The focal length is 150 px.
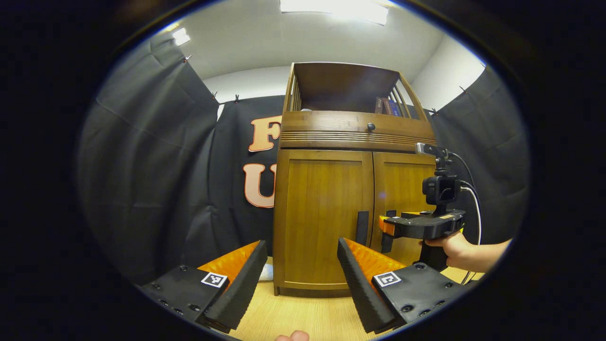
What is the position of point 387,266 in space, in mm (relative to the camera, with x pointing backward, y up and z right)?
(-78, -78, 62)

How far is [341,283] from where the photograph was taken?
1.180 feet

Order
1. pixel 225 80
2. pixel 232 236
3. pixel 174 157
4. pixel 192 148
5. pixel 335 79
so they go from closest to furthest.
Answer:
pixel 174 157, pixel 335 79, pixel 192 148, pixel 232 236, pixel 225 80

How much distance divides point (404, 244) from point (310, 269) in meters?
0.310

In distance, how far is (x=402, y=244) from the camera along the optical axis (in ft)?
1.152

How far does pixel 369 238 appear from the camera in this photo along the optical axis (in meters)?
0.380

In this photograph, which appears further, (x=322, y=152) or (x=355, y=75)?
(x=355, y=75)

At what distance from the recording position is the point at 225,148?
105.6 cm

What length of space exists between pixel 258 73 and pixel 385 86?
2048 mm

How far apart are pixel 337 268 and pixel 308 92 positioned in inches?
40.71

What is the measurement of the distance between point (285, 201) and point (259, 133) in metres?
0.795

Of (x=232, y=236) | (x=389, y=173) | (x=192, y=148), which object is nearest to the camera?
(x=389, y=173)

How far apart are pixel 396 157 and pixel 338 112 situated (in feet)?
0.839

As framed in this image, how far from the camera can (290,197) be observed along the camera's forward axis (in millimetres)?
419

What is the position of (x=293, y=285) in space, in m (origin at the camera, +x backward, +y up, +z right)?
(-0.377, -0.428, -0.031)

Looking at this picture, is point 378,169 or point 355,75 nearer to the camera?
point 378,169

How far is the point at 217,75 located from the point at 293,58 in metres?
1.509

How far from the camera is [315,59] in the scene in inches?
66.70

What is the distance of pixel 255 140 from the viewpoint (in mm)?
1033

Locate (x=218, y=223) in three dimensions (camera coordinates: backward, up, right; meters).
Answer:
(-0.893, -0.403, -0.589)

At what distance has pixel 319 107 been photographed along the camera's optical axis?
943 mm

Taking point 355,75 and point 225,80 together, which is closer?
point 355,75

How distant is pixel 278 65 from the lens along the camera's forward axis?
73.53 inches
